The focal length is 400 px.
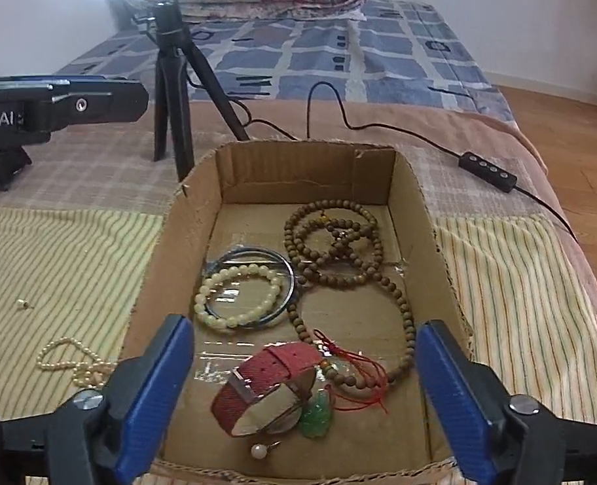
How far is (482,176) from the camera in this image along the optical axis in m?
0.404

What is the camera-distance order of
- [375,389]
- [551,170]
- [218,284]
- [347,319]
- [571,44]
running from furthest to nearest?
[571,44], [551,170], [218,284], [347,319], [375,389]

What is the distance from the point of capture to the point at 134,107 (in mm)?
165

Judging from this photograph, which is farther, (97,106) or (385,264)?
(385,264)

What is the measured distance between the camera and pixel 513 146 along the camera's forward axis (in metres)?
0.465

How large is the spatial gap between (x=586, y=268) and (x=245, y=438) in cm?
33.8

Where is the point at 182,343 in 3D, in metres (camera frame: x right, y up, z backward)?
(-0.029, -0.026, -0.098)

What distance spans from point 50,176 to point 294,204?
31.3 cm

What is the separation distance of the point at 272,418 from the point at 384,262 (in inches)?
6.03

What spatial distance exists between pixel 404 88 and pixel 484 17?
109.2 cm

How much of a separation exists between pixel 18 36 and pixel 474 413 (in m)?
1.031

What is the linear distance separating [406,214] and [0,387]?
0.344 m

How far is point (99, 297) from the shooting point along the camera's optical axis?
296 mm

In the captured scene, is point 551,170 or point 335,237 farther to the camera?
point 551,170

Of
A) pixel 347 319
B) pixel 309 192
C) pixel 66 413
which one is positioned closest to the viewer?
pixel 66 413

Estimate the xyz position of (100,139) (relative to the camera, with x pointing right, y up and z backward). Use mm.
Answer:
(-268, 136, -486)

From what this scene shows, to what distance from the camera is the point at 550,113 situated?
130.3 cm

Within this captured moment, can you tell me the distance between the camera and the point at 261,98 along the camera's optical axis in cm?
59.2

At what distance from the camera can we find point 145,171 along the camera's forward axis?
0.427m

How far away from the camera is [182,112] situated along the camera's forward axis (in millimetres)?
336

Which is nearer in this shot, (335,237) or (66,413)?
(66,413)

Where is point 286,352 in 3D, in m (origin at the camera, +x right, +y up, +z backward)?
(-0.006, -0.054, -0.194)

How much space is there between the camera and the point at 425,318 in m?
0.250
